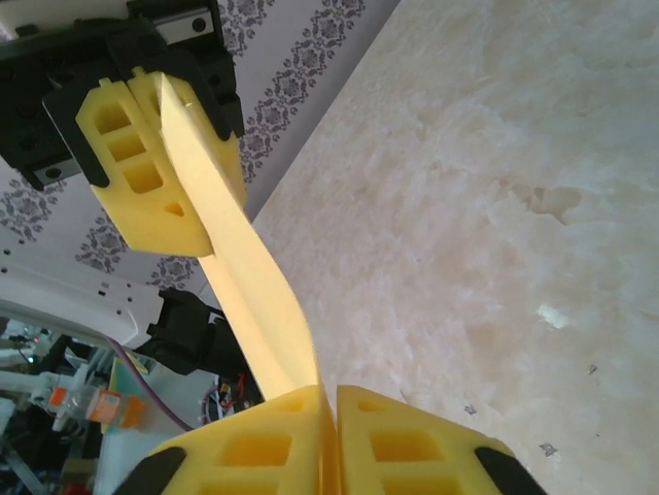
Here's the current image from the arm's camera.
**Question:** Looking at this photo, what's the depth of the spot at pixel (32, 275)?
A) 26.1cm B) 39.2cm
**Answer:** B) 39.2cm

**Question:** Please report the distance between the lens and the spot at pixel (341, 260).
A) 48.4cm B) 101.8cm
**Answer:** A) 48.4cm

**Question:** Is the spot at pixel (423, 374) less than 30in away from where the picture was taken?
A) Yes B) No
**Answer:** A) Yes

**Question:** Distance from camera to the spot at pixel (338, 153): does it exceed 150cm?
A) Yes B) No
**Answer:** B) No

